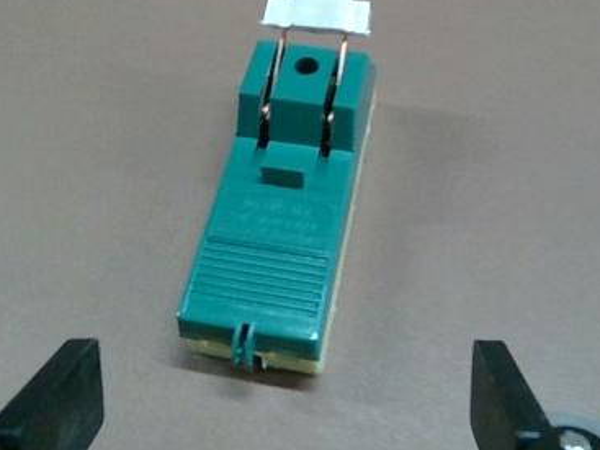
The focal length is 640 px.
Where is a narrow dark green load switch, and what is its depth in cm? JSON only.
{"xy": [257, 308], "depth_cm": 18.6}
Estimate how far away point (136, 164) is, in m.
0.253
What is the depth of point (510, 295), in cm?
21.9
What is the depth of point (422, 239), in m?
0.232
